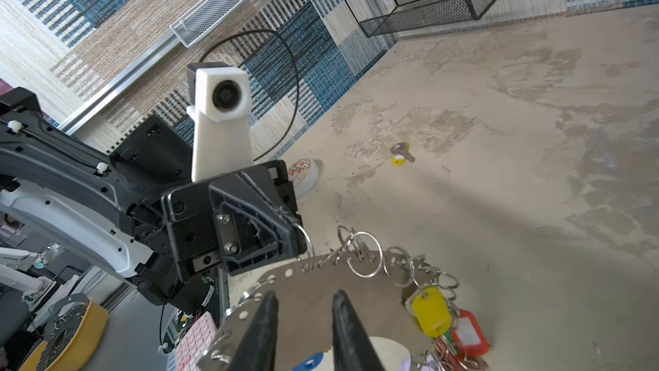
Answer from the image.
1. To spot the red tag at <467, 334> near the beginning of an edge-to-edge sweep of the photo, should the sweep begin at the left or right edge?
right
2. If a lamp at the camera lit two equally pale objects, which would get more light, the red tag at <467, 334> or the keys at <403, 151>?
the red tag
3. In top-left-origin pixel coordinates, is the y of the keys at <403, 151> minus the y of the red tag at <467, 334> negative or positive?
negative
